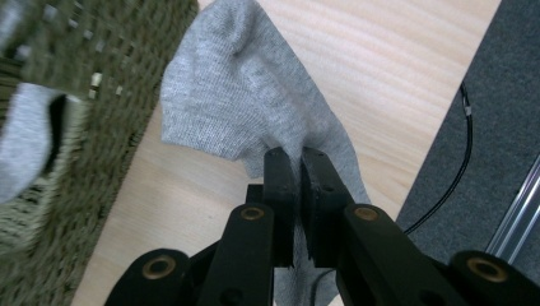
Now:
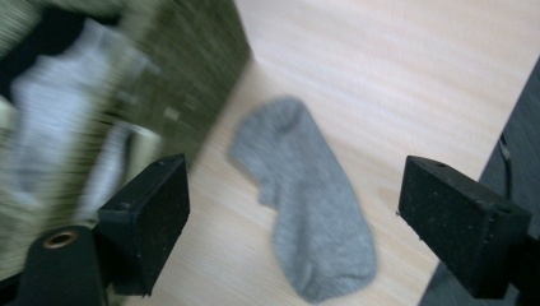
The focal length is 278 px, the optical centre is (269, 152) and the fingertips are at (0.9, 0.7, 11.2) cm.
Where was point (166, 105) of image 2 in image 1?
[92, 68]
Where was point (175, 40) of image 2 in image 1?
out of view
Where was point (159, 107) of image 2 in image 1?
[84, 70]
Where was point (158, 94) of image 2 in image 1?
[79, 53]
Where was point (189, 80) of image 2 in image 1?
[120, 37]
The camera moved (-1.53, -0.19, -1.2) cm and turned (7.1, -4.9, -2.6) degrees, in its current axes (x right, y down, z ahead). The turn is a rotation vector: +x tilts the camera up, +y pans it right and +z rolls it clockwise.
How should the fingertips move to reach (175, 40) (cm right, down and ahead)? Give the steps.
Match in image 1: out of view, so can't triangulate
Estimated depth ≈ 12.5 cm
Right of the camera = (x - centre x) × depth / focal length = (175 - 269) × 12.5 / 278 = -4.2 cm
Down from the camera = (y - centre y) × depth / focal length = (40 - 152) × 12.5 / 278 = -5.0 cm
From the fingertips = (right, down, depth) - fingertips = (-4.2, -5.0, 12.5) - (0.9, 0.7, 11.2) = (-5.1, -5.7, 1.3) cm
If I closed now, would that point be between the fingertips? no
